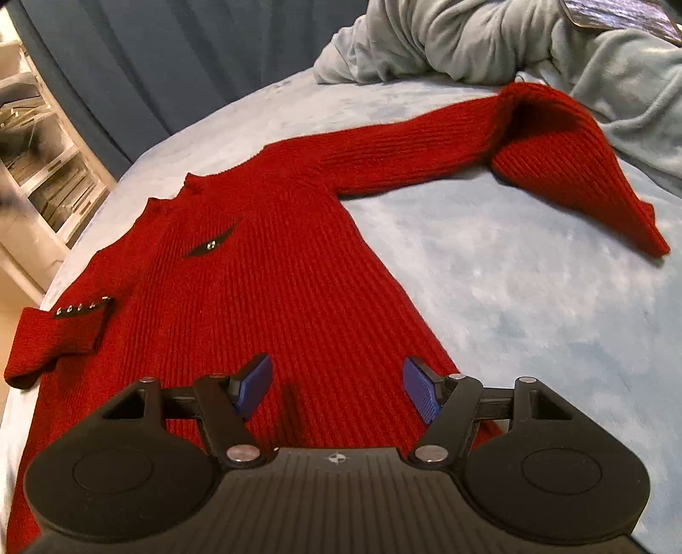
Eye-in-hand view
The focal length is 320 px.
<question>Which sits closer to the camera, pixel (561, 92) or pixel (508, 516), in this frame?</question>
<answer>Pixel (508, 516).</answer>
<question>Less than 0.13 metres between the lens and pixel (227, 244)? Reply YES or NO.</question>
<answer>NO.</answer>
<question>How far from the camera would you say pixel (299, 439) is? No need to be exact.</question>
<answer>0.14 metres.</answer>
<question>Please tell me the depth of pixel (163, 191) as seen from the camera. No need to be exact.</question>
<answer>0.57 metres.</answer>
